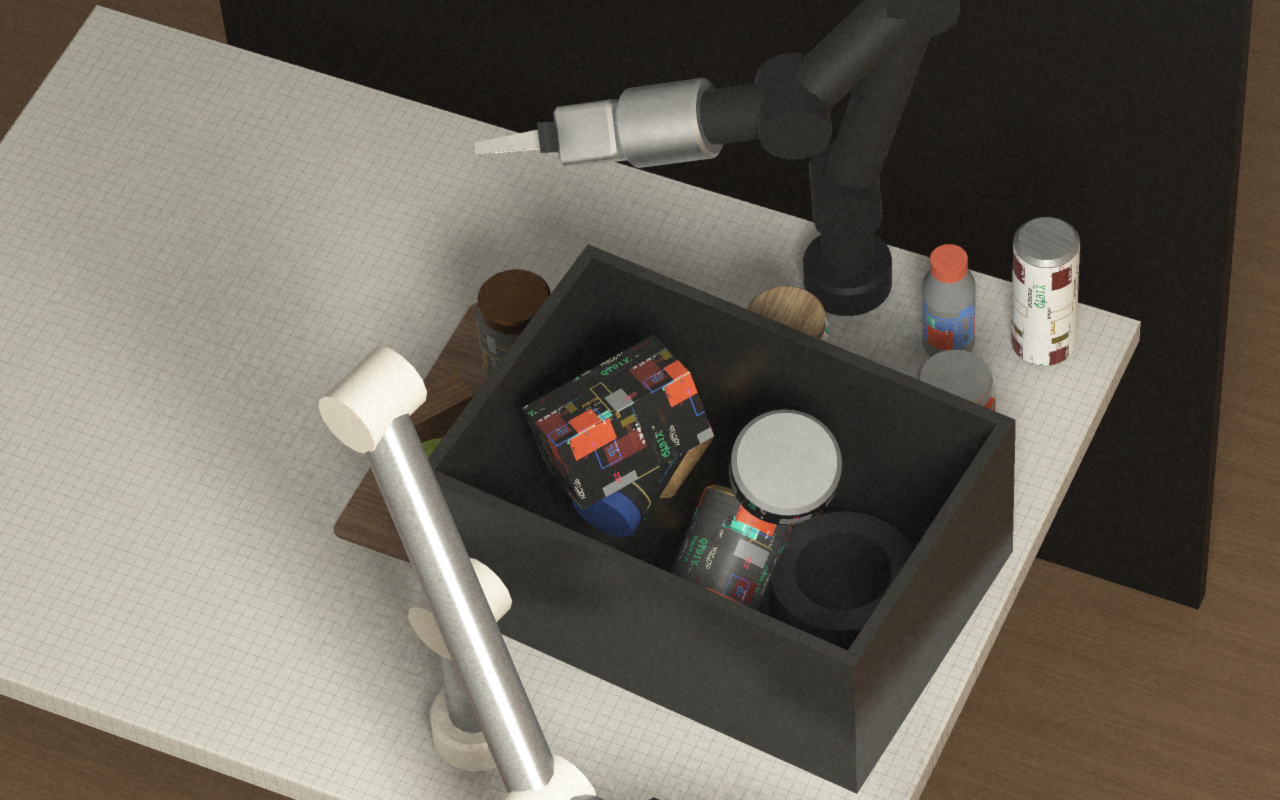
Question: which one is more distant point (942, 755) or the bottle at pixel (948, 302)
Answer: Point (942, 755)

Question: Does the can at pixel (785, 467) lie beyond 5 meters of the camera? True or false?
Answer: False

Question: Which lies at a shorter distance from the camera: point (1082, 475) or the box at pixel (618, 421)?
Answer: The box at pixel (618, 421)

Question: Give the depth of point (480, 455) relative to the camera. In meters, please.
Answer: 3.47 meters

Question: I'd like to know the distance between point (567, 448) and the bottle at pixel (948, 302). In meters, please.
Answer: 0.38 meters

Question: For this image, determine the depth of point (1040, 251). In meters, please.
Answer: 3.55 meters

